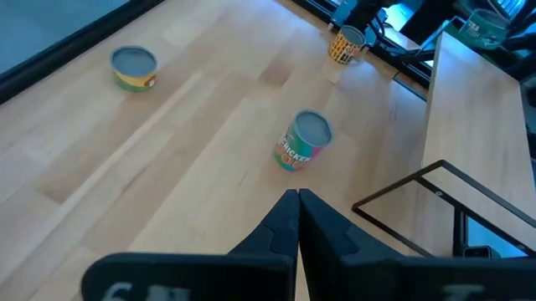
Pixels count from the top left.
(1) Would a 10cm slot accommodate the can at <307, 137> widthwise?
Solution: yes
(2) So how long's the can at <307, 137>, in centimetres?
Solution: 10.2cm
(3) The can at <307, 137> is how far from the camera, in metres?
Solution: 0.394m
